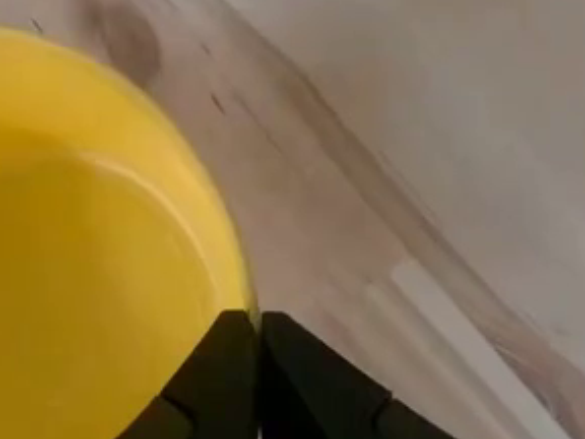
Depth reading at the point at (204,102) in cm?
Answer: 20.7 centimetres
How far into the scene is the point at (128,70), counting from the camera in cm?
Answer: 20.8 centimetres
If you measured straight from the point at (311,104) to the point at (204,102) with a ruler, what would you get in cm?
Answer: 3.4 centimetres
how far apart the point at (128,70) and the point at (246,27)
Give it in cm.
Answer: 4.0 centimetres
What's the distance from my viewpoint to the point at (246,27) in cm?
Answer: 20.4 centimetres
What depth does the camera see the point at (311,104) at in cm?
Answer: 20.5 centimetres
